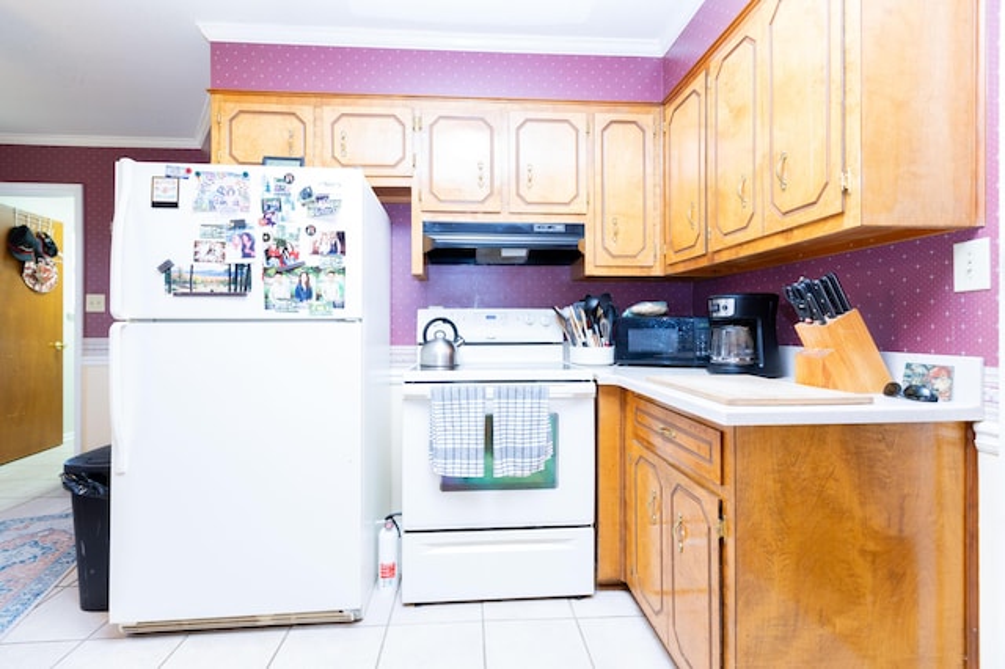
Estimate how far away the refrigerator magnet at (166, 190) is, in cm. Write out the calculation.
Edges: (165, 176), (165, 208)
Actual span ≈ 10.7 cm
Span in the image = 208 - 176 = 32 px
Focal length ≈ 500 px
Depth = focal length * actual span / span in the image = 500 * 10.7 / 32 = 167.2 cm
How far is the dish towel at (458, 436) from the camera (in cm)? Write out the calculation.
Edges: (460, 384), (458, 478)
Actual span ≈ 35.0 cm
Span in the image = sqrt((460 - 458)^2 + (478 - 384)^2) = 94 px
Depth = focal length * actual span / span in the image = 500 * 35.0 / 94 = 186.2 cm
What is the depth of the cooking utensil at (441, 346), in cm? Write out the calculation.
Edges: (441, 316), (441, 369)
Actual span ≈ 22.9 cm
Span in the image = 369 - 316 = 53 px
Depth = focal length * actual span / span in the image = 500 * 22.9 / 53 = 216.0 cm
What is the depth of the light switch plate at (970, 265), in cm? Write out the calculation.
Edges: (973, 239), (972, 291)
Actual span ≈ 12.5 cm
Span in the image = sqrt((973 - 972)^2 + (291 - 239)^2) = 52 px
Depth = focal length * actual span / span in the image = 500 * 12.5 / 52 = 120.2 cm
